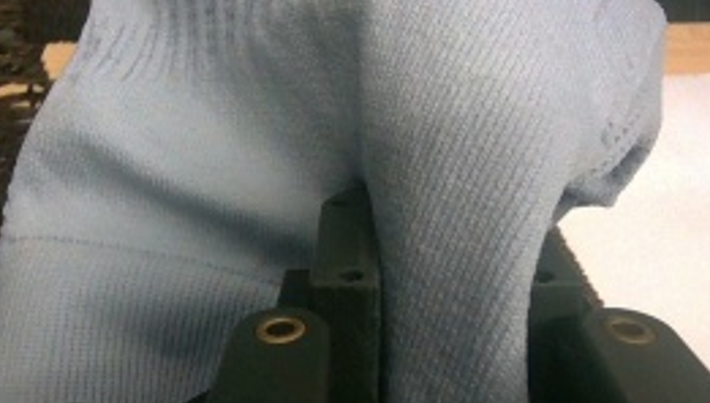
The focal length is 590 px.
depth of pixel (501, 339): 7.5 centimeters.
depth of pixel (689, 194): 43.1 centimeters.
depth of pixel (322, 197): 10.9 centimeters.
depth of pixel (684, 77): 53.1 centimeters.
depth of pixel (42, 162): 11.3 centimeters.
